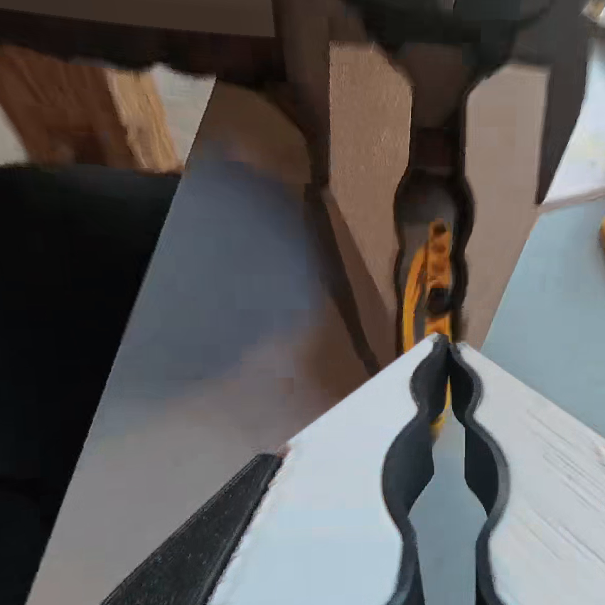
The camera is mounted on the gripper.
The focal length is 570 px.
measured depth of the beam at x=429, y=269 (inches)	7.5
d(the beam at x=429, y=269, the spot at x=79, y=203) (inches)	11.6
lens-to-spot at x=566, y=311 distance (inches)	8.9
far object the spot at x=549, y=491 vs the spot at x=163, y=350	spot at x=163, y=350
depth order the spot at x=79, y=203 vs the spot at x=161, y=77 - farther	spot at x=161, y=77
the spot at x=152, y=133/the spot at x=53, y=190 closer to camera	spot at x=53, y=190
